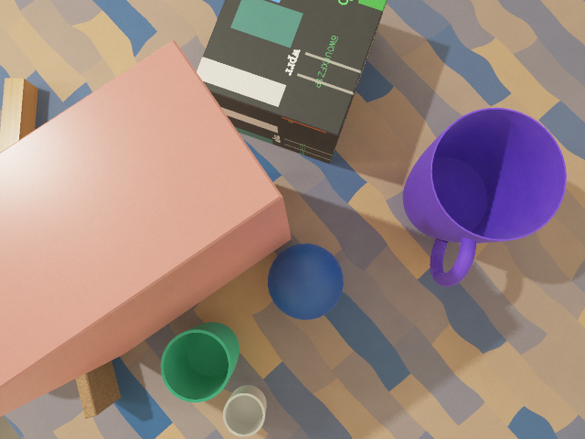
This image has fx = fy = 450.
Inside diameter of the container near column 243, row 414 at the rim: 2.9cm
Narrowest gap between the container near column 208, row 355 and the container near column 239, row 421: 1.3cm
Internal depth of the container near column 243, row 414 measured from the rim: 2.1cm
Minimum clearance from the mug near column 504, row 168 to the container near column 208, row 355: 15.7cm
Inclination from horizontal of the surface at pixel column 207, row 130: 0°
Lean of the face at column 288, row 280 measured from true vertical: 63°
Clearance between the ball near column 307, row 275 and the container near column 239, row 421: 6.7cm
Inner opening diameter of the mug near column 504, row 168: 8.3cm
